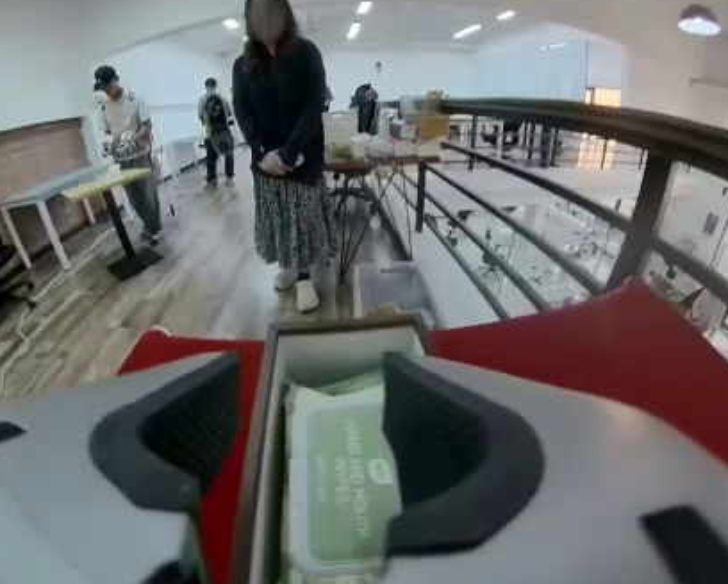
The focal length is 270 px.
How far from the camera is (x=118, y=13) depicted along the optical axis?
3.746ft

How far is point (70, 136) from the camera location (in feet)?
5.561

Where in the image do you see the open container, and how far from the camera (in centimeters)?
(343,354), 20.8 centimeters

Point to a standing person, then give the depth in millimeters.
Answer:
(286, 133), 993 millimeters

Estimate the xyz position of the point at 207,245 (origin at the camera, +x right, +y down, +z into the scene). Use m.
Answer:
(-1.328, -0.353, 2.022)

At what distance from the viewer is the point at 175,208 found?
8.903 feet

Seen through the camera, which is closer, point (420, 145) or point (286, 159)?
point (286, 159)

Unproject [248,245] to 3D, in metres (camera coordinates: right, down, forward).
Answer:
(-0.941, -0.358, 2.045)

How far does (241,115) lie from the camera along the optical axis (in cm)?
93.2

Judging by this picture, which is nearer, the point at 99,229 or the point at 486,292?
the point at 486,292

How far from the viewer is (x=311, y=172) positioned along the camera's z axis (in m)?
1.105

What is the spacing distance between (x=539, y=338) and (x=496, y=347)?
0.064 metres

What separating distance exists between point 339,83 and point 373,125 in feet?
9.806

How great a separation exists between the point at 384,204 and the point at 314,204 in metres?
1.304

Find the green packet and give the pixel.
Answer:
(341,479)

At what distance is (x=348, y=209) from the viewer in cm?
256.2

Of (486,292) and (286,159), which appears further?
(486,292)

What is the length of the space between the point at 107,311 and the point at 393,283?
1792mm

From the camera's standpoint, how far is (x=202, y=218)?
2.458 metres

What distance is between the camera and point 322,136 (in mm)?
1070
